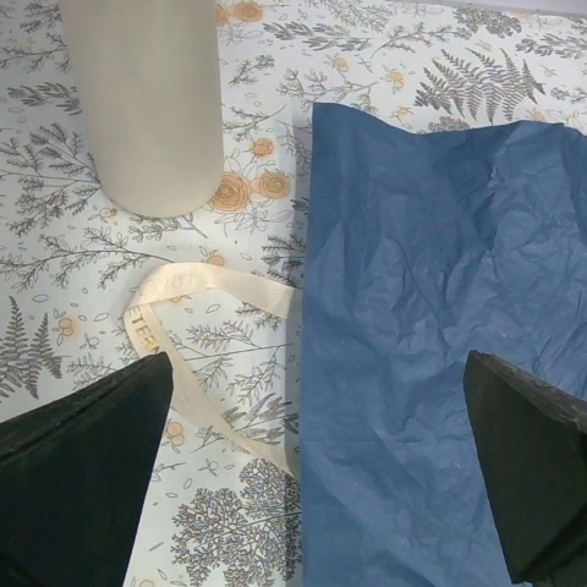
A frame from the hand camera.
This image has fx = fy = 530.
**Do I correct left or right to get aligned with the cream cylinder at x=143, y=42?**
left

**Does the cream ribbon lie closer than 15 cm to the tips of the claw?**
no

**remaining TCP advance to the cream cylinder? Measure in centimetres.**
18.9 cm

